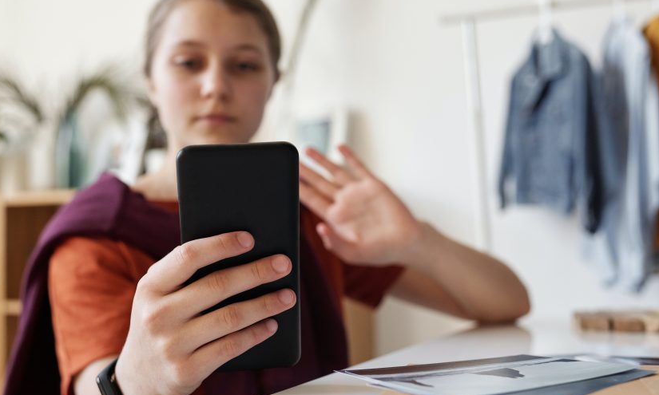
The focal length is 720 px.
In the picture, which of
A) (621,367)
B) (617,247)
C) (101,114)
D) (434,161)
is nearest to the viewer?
(621,367)

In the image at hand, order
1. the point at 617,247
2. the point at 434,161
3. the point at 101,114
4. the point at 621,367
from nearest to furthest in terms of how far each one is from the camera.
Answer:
1. the point at 621,367
2. the point at 617,247
3. the point at 434,161
4. the point at 101,114

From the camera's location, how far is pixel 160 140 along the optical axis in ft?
7.64

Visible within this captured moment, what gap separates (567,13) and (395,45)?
20.8 inches

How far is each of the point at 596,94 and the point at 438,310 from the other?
3.13 feet

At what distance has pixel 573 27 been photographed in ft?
6.94

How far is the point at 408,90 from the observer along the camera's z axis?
7.62 feet

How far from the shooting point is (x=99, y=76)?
2.57 metres

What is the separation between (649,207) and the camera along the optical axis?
183cm

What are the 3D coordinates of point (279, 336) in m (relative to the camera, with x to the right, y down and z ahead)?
(-0.04, 0.11, 0.55)

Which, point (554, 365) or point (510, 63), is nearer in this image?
point (554, 365)

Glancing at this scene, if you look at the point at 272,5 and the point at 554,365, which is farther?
the point at 272,5

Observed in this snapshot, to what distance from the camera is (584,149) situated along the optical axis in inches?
72.9

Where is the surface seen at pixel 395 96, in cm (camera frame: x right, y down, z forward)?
(21, -32, 234)

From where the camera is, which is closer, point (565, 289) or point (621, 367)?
point (621, 367)

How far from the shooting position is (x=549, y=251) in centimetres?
214

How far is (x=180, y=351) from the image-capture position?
0.53 m

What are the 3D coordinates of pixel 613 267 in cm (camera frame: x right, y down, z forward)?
(74, 18, 190)

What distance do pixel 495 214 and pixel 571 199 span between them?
1.17 ft

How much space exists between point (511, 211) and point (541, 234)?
0.37 feet

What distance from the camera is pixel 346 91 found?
94.5 inches

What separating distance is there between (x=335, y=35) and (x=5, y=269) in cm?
133

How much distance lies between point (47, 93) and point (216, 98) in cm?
214
